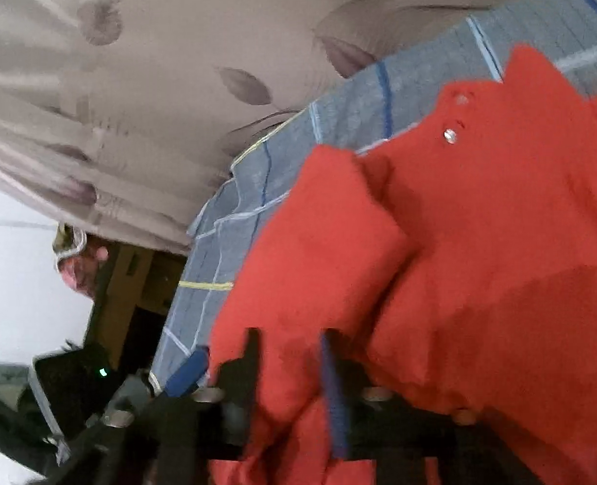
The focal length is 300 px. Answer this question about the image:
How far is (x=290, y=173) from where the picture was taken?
0.35 meters

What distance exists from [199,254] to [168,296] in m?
0.70

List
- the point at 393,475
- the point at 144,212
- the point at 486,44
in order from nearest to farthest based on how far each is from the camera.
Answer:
the point at 393,475 < the point at 486,44 < the point at 144,212

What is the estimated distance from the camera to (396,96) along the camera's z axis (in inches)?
8.89

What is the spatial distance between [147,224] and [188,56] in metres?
0.63

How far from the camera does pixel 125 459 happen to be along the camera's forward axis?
5.3 centimetres

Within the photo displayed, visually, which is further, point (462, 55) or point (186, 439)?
point (462, 55)

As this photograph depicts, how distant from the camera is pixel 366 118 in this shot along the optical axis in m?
0.25

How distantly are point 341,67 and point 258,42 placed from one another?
0.10 meters

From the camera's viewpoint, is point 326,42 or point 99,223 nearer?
point 326,42

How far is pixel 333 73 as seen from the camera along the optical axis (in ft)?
0.99

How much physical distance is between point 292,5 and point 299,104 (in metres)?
0.16

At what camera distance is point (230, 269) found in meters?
0.39

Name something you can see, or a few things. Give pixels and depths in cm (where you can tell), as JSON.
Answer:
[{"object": "sleeve", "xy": [338, 222]}, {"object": "red garment", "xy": [508, 247], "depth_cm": 10.2}]

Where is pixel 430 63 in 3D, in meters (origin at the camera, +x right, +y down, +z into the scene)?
(0.109, -0.148, 0.197)

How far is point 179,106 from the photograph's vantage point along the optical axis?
1.306 ft

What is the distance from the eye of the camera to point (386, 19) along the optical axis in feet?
0.67

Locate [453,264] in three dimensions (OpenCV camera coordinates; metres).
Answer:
(0.068, 0.009, 0.119)
